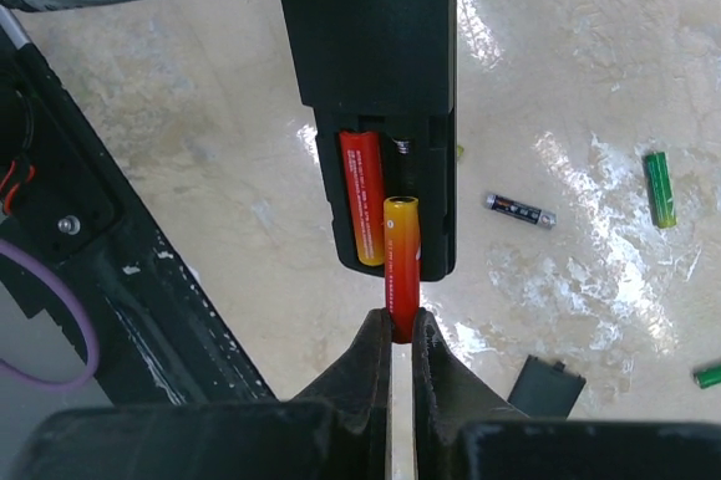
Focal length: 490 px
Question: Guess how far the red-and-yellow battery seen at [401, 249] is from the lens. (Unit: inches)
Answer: It's about 5.2 in away.

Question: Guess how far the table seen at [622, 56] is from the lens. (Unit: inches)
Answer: It's about 10.8 in away.

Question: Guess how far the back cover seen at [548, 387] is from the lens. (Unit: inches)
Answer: It's about 12.1 in away.

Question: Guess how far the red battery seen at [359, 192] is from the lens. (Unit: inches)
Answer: It's about 5.2 in away.

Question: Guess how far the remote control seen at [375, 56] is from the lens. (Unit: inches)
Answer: It's about 4.2 in away.

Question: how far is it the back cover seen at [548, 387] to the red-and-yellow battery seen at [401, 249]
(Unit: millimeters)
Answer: About 214 mm apart.

